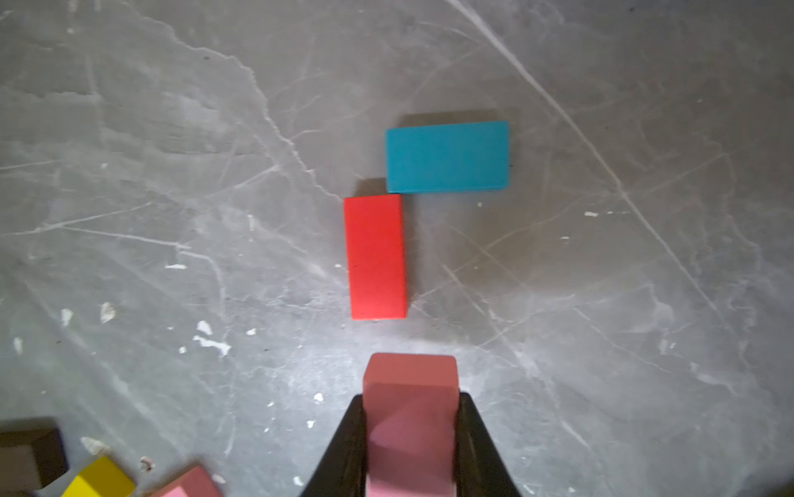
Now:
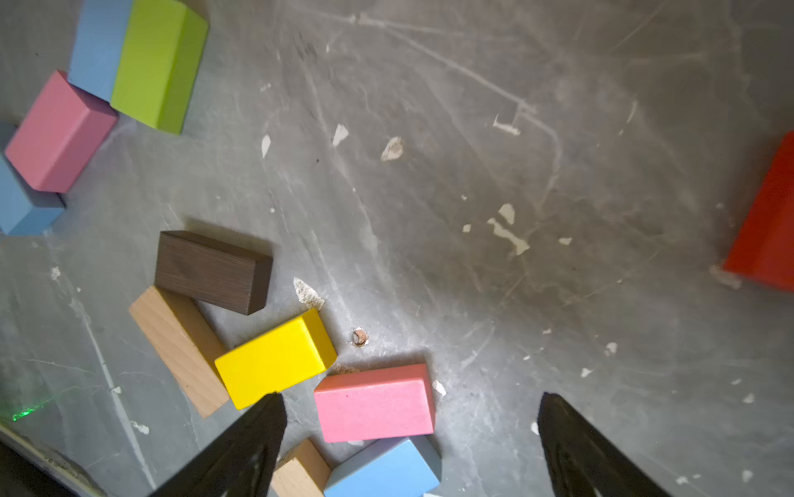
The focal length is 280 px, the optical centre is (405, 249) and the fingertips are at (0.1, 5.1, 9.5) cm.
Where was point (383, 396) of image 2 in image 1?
out of view
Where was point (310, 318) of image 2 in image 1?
[96, 467]
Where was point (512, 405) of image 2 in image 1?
[274, 470]
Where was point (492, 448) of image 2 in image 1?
out of view
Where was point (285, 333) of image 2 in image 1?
[71, 492]
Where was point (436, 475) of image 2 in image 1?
out of view
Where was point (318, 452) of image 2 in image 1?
out of view
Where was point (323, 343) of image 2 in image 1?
[112, 483]
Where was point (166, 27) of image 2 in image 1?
out of view
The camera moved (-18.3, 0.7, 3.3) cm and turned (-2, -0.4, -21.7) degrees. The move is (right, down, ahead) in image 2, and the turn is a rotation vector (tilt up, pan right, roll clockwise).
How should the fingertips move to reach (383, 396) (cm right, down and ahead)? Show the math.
Match in image 1: out of view, so can't triangulate
Estimated depth ≈ 14.6 cm
Right of the camera ≈ -1.1 cm
Down from the camera ≈ 7.1 cm
From the fingertips = (right, down, depth) − fingertips = (-1.1, 7.1, 14.6) − (0.1, 5.1, 9.5) = (-1.2, 2.0, 5.1) cm
Is that point where the fingertips would close? no
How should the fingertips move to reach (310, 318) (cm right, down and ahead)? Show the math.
Match in image 1: (96, 467)
Lens distortion: small
Corrected for the turn = (96, 467) rotated by (2, 0.4, 21.7) degrees = (51, 326)
Disparity in x = 51 − 310 = -259 px
Pixels from centre = 51 − 405 = -354 px
Depth = (focal length × move right − pixels from centre × move ahead) ÷ disparity = (280 × (-18.3) − (-354) × 3.3) ÷ (-259) = (-5124 − (-1168.2)) ÷ (-259) = -3955.8 ÷ (-259) = 15.3 cm
Right of the camera ≈ -5.2 cm
Down from the camera ≈ 3.5 cm
From the fingertips = (right, down, depth) − fingertips = (-5.2, 3.5, 15.3) − (0.1, 5.1, 9.5) = (-5.3, -1.6, 5.8) cm
Is that point where the fingertips would close? no
